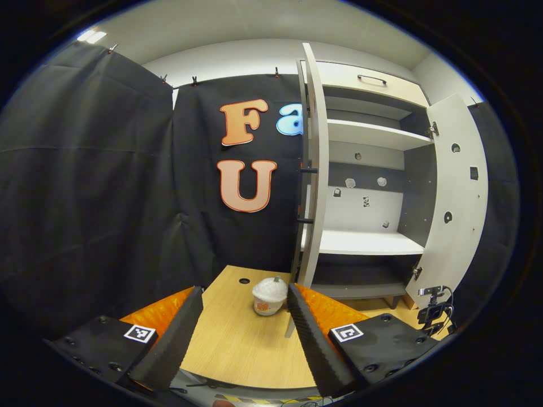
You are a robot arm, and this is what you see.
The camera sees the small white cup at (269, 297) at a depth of twenty-two inches.
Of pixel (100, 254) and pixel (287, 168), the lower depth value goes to pixel (100, 254).
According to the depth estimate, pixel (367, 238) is twenty-six inches from the camera.
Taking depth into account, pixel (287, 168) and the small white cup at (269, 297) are twenty-seven inches apart.
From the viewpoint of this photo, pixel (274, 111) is thirty-four inches away.
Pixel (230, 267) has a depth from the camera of forty inches.
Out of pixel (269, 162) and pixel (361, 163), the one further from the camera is pixel (269, 162).
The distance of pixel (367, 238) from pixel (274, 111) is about thirty-three inches.
